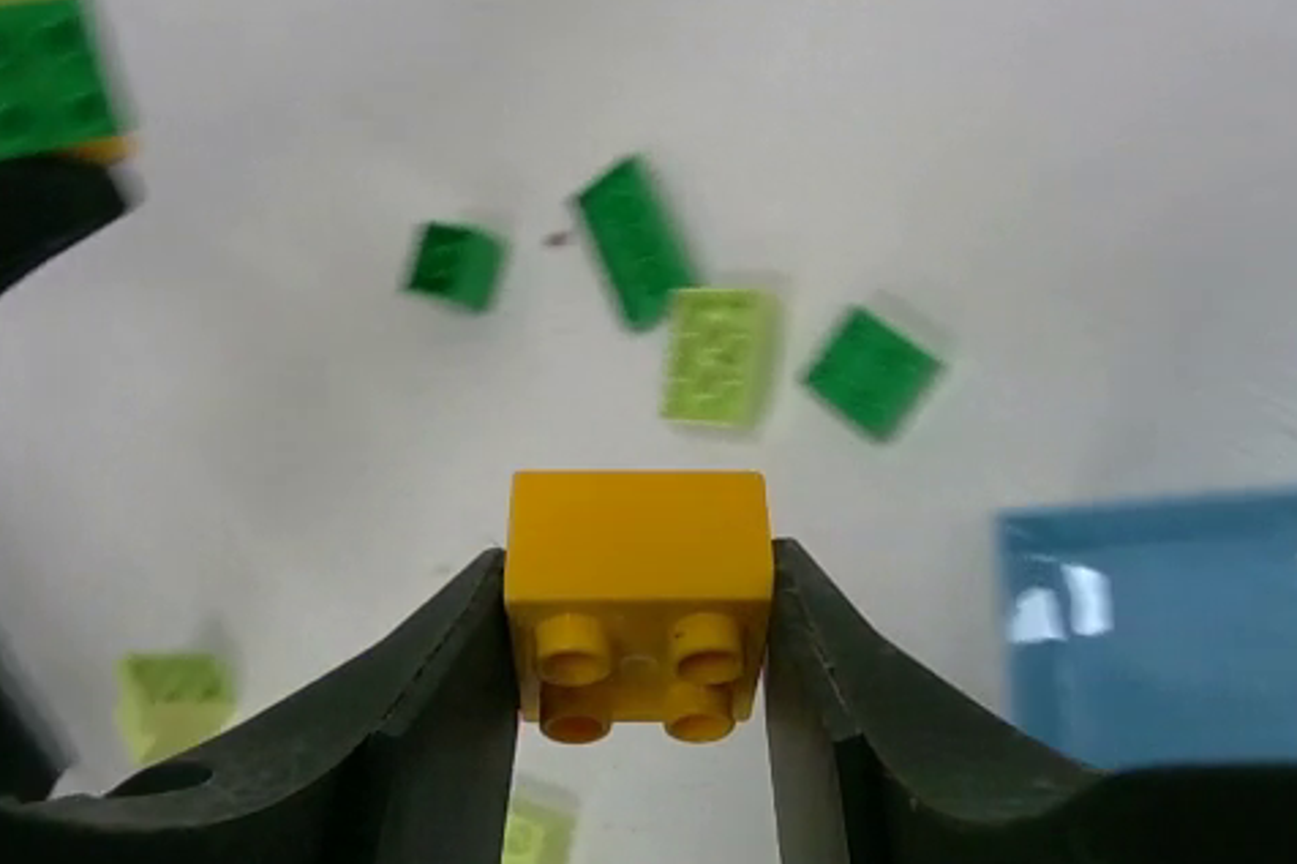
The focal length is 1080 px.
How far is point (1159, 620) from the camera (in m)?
0.29
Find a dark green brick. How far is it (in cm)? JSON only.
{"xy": [20, 72], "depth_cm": 23.9}
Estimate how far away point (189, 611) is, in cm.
51.6
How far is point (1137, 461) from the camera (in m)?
0.31
